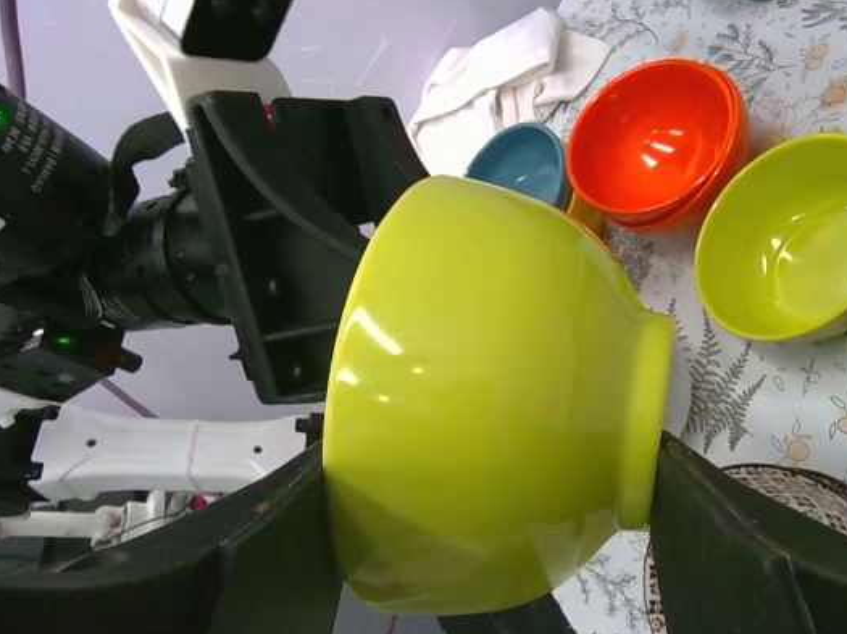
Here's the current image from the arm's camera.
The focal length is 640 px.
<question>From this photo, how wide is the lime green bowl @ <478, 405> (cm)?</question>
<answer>Approx. 6.4 centimetres.</answer>
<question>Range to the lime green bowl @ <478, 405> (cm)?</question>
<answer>Approx. 11.2 centimetres.</answer>
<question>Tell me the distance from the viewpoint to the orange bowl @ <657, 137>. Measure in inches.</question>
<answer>Approx. 16.9 inches.</answer>
